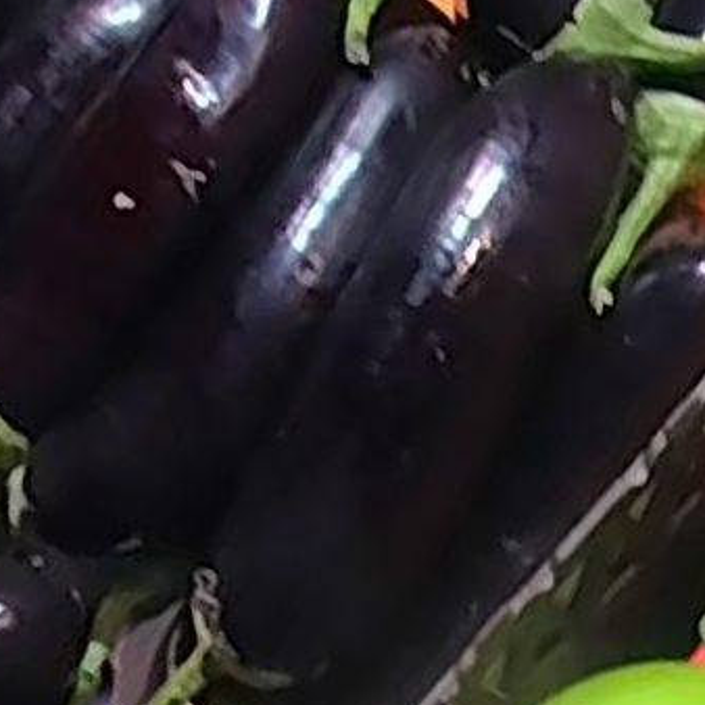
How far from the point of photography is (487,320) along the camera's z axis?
42.3cm

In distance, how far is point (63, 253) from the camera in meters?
0.500

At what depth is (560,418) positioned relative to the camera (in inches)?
17.14

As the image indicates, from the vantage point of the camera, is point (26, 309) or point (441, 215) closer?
point (441, 215)

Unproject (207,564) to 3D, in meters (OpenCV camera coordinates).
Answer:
(-0.043, 0.064, 0.435)

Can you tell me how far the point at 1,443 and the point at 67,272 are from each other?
6.4 cm

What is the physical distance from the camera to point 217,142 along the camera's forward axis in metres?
0.497

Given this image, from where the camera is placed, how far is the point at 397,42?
50.7 cm

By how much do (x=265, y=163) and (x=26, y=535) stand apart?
0.154 m

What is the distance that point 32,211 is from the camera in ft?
1.667

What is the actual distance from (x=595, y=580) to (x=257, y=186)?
176 mm

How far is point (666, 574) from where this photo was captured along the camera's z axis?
16.98 inches

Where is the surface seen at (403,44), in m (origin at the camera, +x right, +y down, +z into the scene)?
(0.019, -0.109, 0.505)

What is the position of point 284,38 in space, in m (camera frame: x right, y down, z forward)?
(-0.023, -0.110, 0.508)

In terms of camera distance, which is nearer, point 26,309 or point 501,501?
point 501,501

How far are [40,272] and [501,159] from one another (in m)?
0.167

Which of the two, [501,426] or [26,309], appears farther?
[26,309]

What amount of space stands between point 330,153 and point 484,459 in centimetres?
12.4

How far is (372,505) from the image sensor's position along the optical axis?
424 mm

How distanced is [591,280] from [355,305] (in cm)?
7.4

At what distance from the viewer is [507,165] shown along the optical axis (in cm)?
44.2
